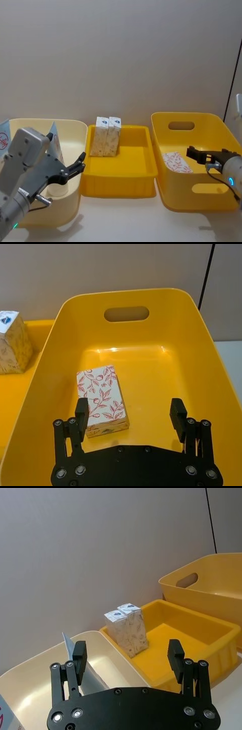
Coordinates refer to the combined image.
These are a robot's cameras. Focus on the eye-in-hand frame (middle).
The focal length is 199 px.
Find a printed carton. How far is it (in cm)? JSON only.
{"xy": [101, 399], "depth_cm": 28.4}
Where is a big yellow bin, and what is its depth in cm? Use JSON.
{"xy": [238, 410], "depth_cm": 17.7}
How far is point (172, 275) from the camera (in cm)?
30.8
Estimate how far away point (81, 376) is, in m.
0.315
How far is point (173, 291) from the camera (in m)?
0.319
